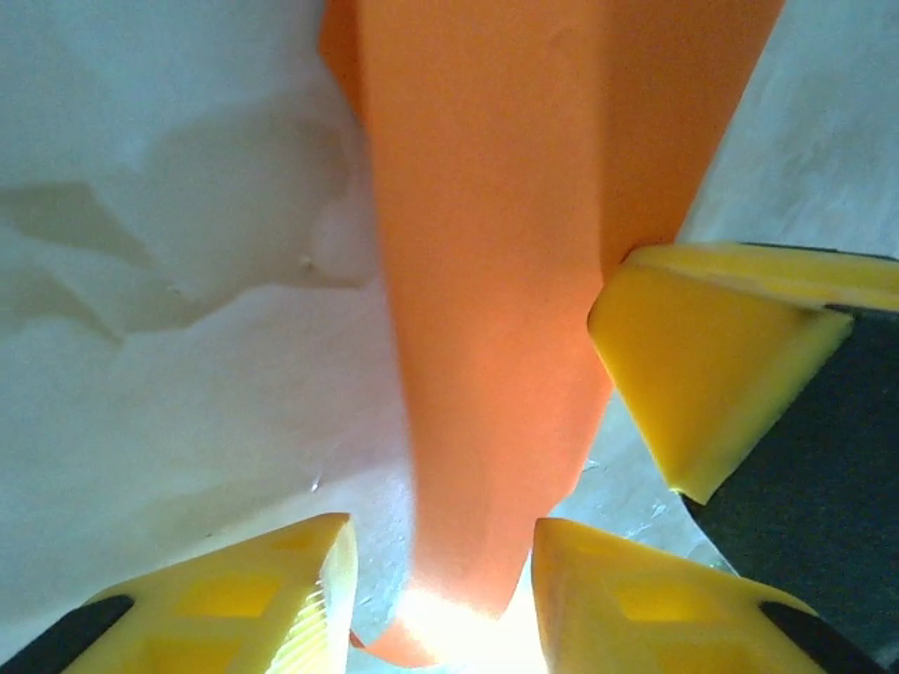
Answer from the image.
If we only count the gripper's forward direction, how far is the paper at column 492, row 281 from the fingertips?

The fingertips would draw even with the paper at column 492, row 281 after a forward move of 2.8cm.

